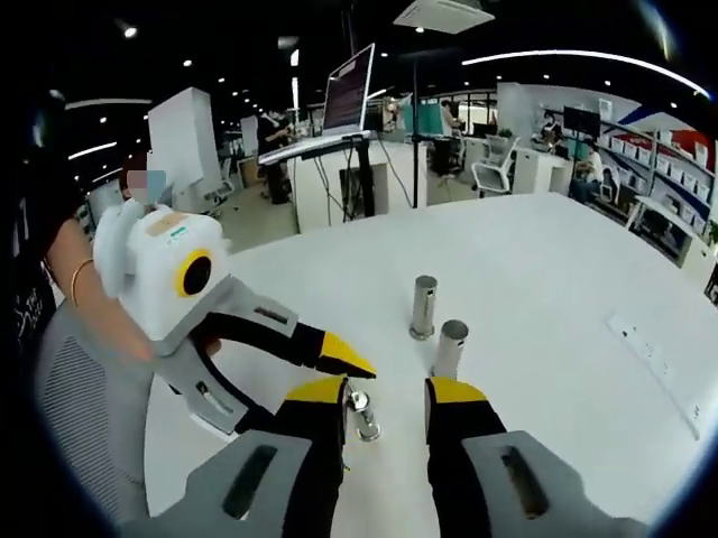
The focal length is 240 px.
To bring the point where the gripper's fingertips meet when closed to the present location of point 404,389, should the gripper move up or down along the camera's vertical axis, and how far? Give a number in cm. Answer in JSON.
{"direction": "down", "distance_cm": 3.7}

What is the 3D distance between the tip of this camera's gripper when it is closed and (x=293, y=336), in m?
0.068

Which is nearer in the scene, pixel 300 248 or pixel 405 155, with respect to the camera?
pixel 300 248

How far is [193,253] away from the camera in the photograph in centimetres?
9.0

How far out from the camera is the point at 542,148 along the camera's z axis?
319.6cm

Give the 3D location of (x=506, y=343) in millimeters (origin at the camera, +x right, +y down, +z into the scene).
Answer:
(137, 72, 212)

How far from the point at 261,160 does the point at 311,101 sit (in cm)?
485.6

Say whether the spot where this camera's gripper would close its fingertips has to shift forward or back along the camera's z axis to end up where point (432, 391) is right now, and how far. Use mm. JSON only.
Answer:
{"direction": "back", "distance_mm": 45}

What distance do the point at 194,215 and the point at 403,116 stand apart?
6.021 ft

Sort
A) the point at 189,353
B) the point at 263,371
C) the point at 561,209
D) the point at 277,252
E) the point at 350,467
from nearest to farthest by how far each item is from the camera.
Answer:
the point at 189,353 < the point at 350,467 < the point at 263,371 < the point at 277,252 < the point at 561,209

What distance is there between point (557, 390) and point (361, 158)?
75.2 centimetres

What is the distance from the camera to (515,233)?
0.407 m

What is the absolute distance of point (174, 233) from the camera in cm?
8.1

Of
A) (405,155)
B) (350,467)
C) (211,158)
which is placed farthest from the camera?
(211,158)

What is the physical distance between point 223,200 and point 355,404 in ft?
14.764

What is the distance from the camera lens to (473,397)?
0.074 metres

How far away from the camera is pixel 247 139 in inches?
144.74

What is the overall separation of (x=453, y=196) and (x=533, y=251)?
2.496 m

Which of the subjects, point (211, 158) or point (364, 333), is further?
point (211, 158)

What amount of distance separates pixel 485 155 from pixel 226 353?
12.878ft

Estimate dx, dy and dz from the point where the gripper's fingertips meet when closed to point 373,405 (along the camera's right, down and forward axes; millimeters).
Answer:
(-5, 47, 50)

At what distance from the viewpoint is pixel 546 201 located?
589mm

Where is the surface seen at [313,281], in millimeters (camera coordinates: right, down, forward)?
(-84, 11, 324)

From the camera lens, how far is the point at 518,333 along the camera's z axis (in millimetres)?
219

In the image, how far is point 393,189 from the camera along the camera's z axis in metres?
1.975

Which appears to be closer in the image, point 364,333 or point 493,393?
point 493,393

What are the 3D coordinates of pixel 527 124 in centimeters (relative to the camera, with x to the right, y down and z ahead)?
(322.4, -313.2, 347.8)
